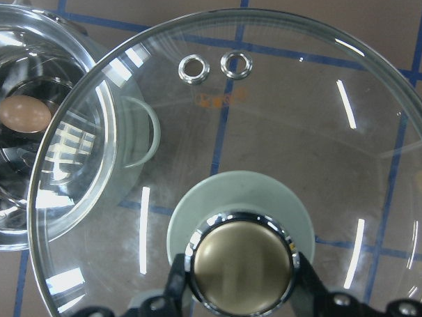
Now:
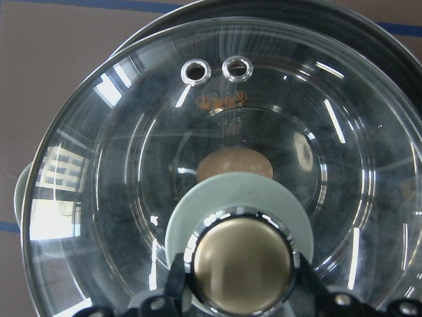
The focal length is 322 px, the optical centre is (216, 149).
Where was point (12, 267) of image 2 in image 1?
out of view
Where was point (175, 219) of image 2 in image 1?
moved
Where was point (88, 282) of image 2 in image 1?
out of view
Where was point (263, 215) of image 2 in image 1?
moved
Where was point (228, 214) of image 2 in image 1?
moved
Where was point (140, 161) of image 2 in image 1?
out of view
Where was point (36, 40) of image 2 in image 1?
out of view
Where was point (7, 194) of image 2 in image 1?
out of view
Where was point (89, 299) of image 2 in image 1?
out of view
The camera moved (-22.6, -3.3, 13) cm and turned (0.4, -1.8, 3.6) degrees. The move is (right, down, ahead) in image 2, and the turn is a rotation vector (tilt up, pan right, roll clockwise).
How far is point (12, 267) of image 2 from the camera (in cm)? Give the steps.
Match in image 1: out of view, so can't triangulate
Estimated depth ≈ 34.0 cm
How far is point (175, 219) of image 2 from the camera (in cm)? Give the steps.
Match in image 1: it moved, so can't triangulate
Estimated depth ≈ 15.1 cm
